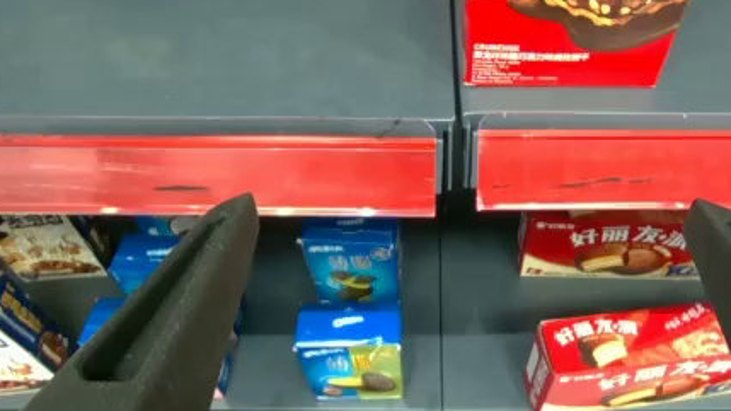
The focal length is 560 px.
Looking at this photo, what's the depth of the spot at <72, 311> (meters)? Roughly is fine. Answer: 0.68
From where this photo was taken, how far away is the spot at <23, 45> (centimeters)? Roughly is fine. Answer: 32
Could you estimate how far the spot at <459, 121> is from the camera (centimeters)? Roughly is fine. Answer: 26
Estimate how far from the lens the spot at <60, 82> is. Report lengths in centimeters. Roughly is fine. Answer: 30
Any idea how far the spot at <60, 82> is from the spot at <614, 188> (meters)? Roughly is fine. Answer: 0.28
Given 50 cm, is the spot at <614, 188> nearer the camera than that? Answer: Yes.
